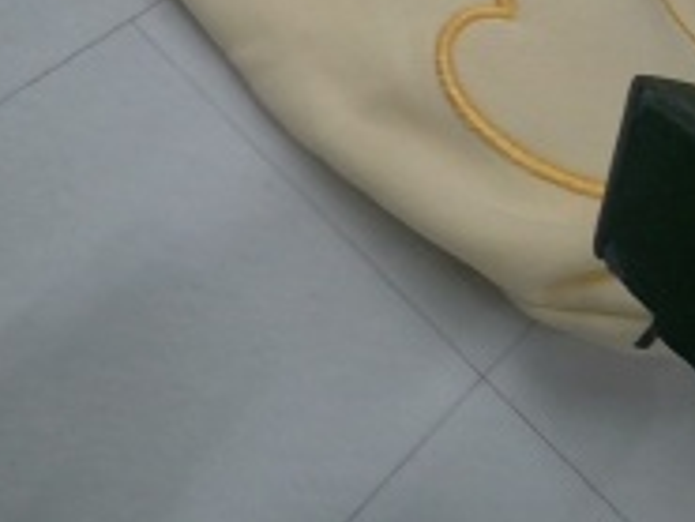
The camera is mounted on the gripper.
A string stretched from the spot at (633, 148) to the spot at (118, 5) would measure 10.6 cm.
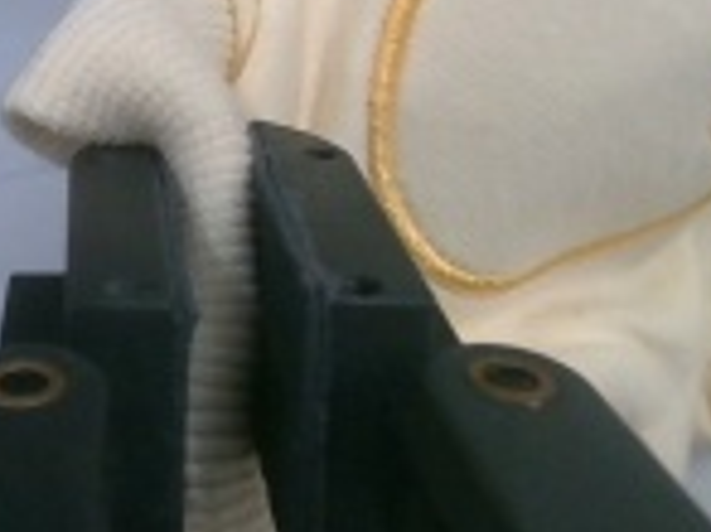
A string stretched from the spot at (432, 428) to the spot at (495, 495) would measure 0.9 cm.
